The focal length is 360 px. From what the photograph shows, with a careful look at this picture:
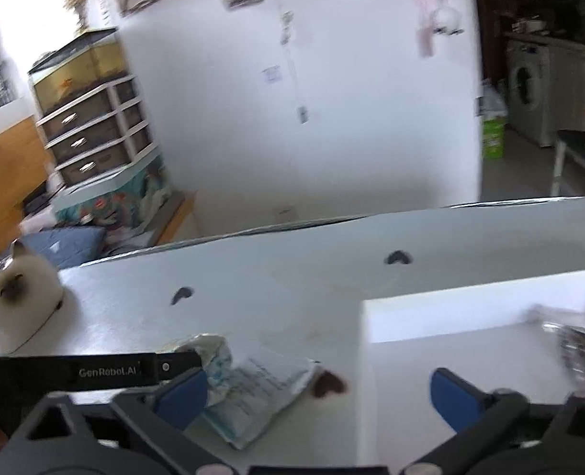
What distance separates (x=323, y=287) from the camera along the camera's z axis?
37.0cm

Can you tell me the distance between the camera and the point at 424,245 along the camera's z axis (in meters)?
0.39

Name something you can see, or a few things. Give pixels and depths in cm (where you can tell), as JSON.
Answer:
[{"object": "bench", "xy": [266, 286], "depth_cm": 39.4}, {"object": "pouch", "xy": [214, 358]}, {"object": "printed packet", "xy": [257, 392], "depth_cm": 27.0}, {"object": "box", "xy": [458, 329], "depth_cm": 27.1}]

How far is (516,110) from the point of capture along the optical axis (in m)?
2.44

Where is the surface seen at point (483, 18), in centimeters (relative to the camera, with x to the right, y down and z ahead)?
(159.0, -200.4, 237.6)

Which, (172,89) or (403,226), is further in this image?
(172,89)

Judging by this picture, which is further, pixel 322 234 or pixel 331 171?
pixel 331 171

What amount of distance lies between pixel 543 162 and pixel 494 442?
2634 millimetres

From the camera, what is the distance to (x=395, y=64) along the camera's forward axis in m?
1.02

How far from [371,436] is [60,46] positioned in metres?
1.41

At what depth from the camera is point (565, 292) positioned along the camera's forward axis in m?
0.24

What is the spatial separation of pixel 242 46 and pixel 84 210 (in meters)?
0.73

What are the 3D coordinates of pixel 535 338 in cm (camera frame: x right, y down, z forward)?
(20.7, 8.1, 24.3)

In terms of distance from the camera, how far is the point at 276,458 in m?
0.22

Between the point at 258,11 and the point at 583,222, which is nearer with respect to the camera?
the point at 583,222

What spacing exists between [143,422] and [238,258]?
38.7cm

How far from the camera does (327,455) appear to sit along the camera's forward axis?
8.58 inches

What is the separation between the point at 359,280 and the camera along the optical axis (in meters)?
0.37
